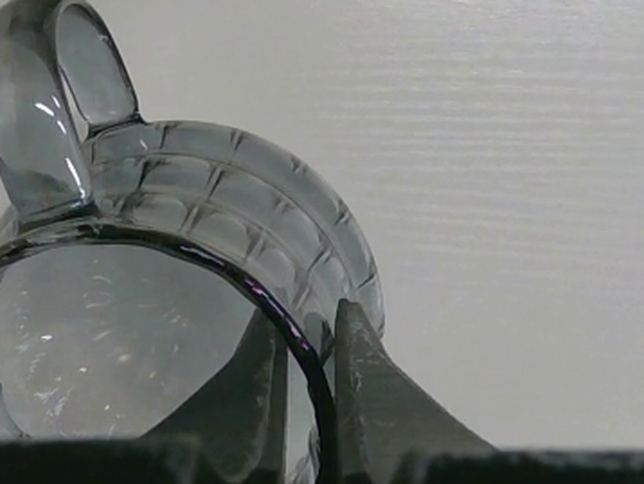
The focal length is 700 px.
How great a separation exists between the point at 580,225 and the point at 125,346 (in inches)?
6.23

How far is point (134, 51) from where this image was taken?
22.4 cm

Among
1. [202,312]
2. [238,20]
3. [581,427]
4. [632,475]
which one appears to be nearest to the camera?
[632,475]

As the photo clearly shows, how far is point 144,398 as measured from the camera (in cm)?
14.7

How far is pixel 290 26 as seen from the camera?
22.3 cm

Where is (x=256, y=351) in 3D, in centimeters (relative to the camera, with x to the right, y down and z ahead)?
(-1.1, 1.8, 11.4)

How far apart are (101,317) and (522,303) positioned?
149 millimetres

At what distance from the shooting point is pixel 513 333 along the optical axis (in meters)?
0.241

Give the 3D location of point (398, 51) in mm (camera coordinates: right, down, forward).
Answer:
(25, -61, 225)

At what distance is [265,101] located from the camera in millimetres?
227

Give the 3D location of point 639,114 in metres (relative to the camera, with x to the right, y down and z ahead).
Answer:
(0.104, -0.042, 0.229)

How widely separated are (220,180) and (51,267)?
0.124ft

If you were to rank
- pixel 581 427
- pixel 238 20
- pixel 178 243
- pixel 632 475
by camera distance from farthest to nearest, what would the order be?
pixel 581 427 > pixel 238 20 > pixel 178 243 > pixel 632 475

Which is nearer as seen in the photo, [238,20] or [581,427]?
[238,20]

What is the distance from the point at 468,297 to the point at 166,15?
135mm

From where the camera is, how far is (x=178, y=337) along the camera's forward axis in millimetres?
144

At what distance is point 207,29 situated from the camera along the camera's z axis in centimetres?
22.3

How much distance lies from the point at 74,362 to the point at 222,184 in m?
0.047

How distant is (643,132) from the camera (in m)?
0.230

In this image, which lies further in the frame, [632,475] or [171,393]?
[171,393]

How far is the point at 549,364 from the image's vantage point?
243 millimetres

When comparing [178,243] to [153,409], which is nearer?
[178,243]

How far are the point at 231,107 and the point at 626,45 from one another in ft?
0.426
